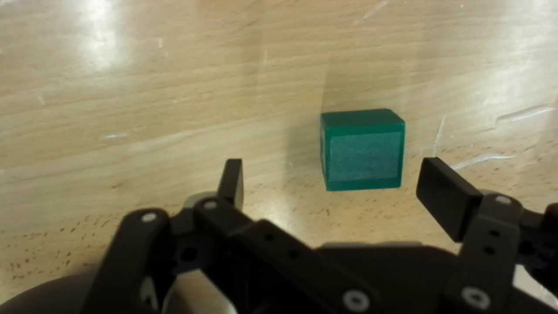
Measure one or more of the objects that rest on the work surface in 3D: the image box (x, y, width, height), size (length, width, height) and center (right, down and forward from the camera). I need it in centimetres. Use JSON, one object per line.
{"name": "green cube", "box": [320, 109, 85, 82], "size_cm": [3.9, 3.3, 3.4], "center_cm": [4.1, -0.6, 16.7]}

